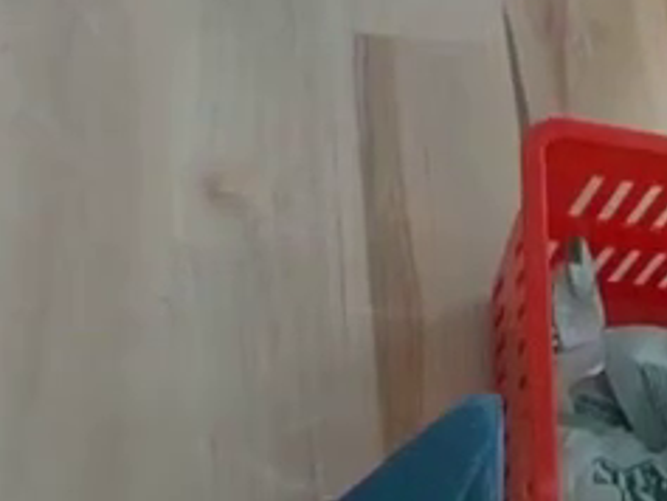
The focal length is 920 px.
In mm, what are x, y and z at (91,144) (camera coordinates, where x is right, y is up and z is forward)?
(-51, 23, 220)

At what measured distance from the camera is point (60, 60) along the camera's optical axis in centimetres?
22.7

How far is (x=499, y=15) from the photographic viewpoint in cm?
25.6

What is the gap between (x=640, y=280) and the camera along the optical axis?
8.46 inches

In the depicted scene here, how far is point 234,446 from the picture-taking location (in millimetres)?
199

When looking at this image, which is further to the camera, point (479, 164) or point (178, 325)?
point (479, 164)

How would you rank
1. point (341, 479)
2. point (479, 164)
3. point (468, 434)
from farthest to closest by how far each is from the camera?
point (479, 164) > point (341, 479) > point (468, 434)

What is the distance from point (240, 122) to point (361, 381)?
6.8 centimetres

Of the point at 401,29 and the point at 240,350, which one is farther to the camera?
the point at 401,29

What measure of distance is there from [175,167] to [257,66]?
0.034 m

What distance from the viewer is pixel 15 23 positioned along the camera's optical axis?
22.8 centimetres

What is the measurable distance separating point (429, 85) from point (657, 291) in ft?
0.262

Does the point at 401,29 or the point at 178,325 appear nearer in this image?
the point at 178,325

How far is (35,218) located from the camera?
0.693 feet

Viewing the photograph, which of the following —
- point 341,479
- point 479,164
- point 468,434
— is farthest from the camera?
point 479,164

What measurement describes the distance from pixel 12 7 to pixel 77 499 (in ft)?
0.368

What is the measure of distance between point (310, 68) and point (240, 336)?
0.072m

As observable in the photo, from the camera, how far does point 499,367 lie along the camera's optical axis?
0.204 metres

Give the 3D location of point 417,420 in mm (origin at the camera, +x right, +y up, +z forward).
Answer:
(19, -38, 207)

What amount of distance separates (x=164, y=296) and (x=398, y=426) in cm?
5.7

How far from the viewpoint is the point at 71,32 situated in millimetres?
230

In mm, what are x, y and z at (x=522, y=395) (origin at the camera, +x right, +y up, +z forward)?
(36, -28, 172)

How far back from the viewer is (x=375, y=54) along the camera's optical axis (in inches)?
9.59
